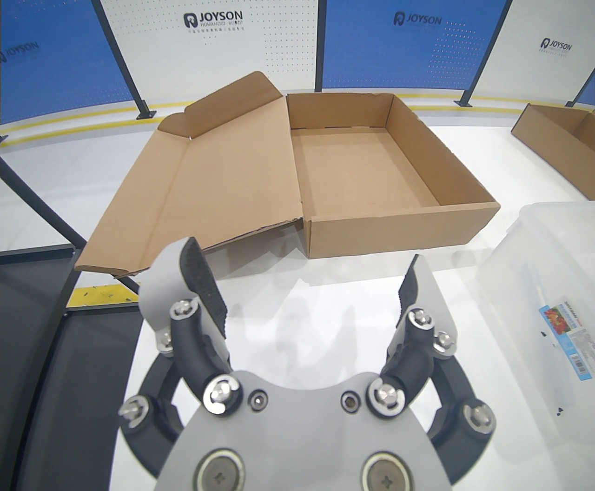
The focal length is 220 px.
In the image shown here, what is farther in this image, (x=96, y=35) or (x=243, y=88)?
(x=96, y=35)

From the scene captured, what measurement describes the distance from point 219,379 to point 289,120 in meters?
0.47

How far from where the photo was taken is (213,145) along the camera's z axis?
0.40 meters

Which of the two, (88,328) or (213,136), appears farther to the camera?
(88,328)

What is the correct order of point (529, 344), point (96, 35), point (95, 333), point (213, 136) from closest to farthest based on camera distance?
point (529, 344) < point (213, 136) < point (95, 333) < point (96, 35)

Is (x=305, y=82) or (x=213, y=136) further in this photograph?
(x=305, y=82)

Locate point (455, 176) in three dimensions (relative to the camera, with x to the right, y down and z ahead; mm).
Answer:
(215, -96, 297)

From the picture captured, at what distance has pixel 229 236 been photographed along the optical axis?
0.24 m

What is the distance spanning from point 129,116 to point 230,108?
211.6cm

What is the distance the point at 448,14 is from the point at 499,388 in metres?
2.50

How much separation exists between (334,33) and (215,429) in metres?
2.30

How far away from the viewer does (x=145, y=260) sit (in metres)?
0.27

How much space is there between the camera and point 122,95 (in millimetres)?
1765

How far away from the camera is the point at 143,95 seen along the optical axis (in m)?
1.82

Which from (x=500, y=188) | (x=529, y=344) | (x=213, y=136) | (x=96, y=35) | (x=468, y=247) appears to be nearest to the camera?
(x=529, y=344)

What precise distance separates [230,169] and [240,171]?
0.95 inches

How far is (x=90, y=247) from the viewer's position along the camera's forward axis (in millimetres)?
247

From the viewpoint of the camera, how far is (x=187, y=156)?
0.41 metres

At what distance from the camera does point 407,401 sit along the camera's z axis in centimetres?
6.0

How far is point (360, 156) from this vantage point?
15.70 inches

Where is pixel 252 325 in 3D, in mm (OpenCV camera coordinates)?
(-47, 80, 225)

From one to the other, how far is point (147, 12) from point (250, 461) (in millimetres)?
2476

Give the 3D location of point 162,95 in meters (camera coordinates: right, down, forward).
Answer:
(-1.194, -1.318, 1.852)
